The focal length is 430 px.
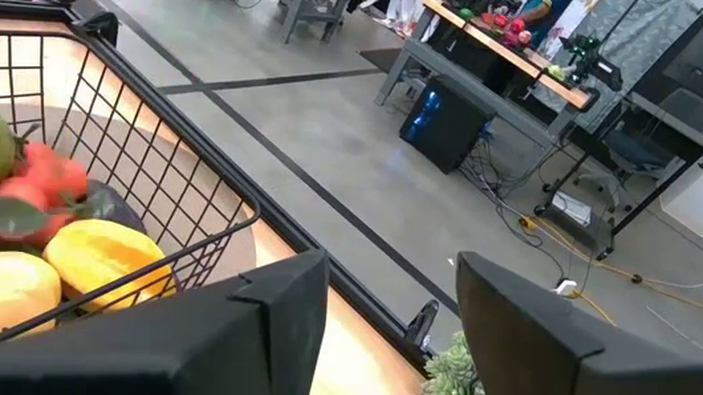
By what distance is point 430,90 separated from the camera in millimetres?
2521

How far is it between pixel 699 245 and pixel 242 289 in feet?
15.515

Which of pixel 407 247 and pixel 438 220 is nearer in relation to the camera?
pixel 407 247

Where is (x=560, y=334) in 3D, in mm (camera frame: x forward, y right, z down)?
(64, 32, 21)

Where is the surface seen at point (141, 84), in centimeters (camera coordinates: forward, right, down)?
(58.4, -28.3, -15.3)

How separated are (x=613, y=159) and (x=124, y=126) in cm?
374.6

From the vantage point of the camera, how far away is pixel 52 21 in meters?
0.642

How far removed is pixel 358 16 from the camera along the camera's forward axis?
14.573ft

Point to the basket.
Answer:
(112, 118)

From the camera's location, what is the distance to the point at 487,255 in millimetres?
2160

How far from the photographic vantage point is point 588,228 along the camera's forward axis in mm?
2704

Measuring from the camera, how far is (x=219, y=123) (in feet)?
6.536

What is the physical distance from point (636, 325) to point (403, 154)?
1.586 metres

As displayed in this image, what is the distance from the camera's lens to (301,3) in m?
2.899

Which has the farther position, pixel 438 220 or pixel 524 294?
pixel 438 220

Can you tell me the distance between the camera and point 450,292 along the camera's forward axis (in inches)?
71.40

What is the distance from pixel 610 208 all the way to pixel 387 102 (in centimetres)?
195.0

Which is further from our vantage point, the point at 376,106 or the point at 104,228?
the point at 376,106
